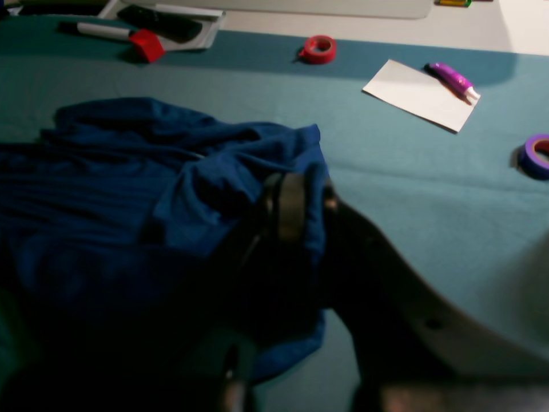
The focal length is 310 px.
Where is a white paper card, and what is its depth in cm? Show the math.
Location: (400, 84)
Opposite edges: (376, 74), (469, 115)
Span in the image = √((469 - 376)² + (115 - 74)²) = 102 px
True span ≈ 13.3 cm
Depth = focal length × true span / span in the image = 310 × 13.3 / 102 = 40.4 cm
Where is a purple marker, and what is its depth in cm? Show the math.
Location: (444, 70)
Opposite edges: (432, 63), (479, 98)
Span in the image = √((479 - 432)² + (98 - 63)²) = 59 px
True span ≈ 7.9 cm
Depth = focal length × true span / span in the image = 310 × 7.9 / 59 = 41.5 cm
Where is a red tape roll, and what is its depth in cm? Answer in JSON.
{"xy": [317, 53], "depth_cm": 43.9}
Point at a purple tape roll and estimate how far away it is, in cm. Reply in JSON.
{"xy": [540, 167], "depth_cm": 33.6}
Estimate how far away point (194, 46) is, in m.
0.471
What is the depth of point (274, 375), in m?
0.259
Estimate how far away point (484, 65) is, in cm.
43.2
